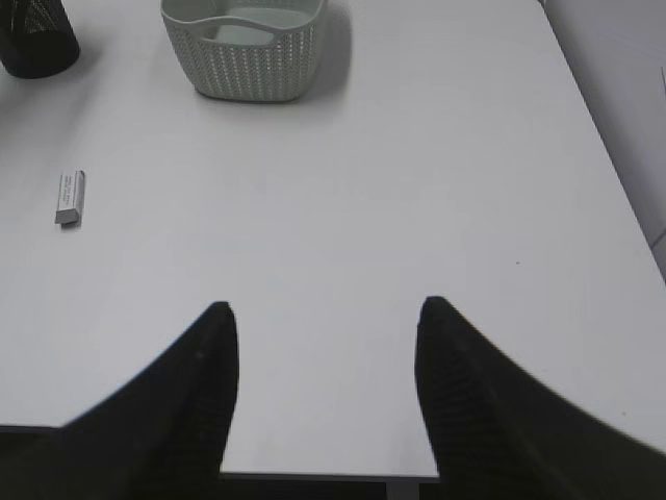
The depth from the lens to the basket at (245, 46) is 17.9 in.
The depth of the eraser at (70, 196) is 16.6 in.
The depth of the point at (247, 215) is 16.8 in.
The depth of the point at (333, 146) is 18.9 in.
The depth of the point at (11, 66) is 20.7 in.
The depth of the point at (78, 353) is 13.7 in.
